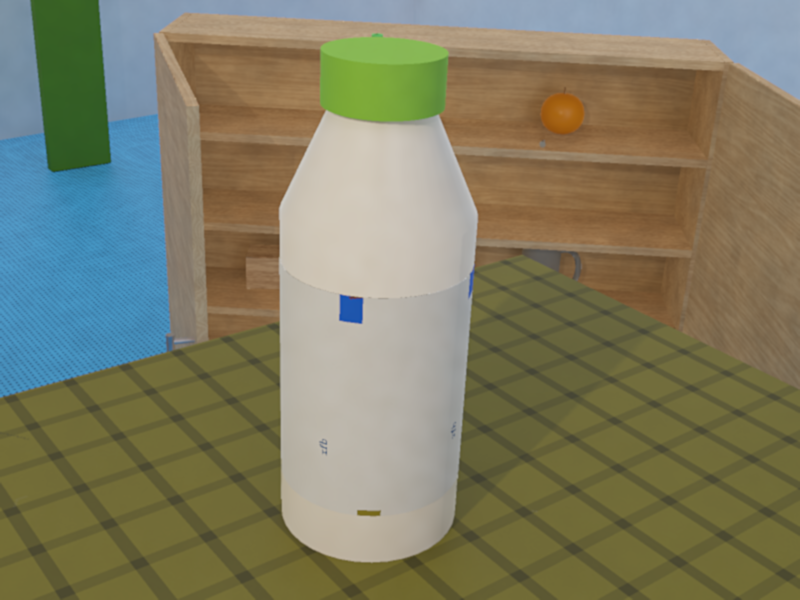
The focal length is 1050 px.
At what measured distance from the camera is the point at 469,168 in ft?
5.783

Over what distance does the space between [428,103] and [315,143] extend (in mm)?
29

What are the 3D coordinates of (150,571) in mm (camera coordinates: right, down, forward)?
(-65, 70, 272)

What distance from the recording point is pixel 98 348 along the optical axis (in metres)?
2.210

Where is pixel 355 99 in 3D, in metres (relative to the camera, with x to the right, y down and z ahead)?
(-0.010, -0.045, 0.237)

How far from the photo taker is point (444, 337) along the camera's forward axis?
25.9 cm

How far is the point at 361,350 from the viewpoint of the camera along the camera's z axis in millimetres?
252

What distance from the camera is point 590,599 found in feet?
0.885

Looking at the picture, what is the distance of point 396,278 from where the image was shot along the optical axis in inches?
9.64

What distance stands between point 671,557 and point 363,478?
8.9cm

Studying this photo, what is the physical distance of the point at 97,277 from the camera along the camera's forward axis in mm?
2534

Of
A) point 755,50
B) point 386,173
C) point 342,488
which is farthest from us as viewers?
point 755,50

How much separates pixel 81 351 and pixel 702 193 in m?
1.303

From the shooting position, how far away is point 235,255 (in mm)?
1852

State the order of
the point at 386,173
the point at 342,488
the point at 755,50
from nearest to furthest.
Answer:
the point at 386,173, the point at 342,488, the point at 755,50

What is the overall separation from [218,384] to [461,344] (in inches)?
4.85

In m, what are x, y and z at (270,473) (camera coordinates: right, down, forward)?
(-0.039, 0.052, 0.314)

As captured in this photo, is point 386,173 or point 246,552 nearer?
point 386,173

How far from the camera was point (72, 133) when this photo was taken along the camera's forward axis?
3205 mm

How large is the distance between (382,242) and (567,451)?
12.4 cm

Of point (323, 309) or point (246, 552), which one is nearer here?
point (323, 309)

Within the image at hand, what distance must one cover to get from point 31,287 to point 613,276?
4.565 feet
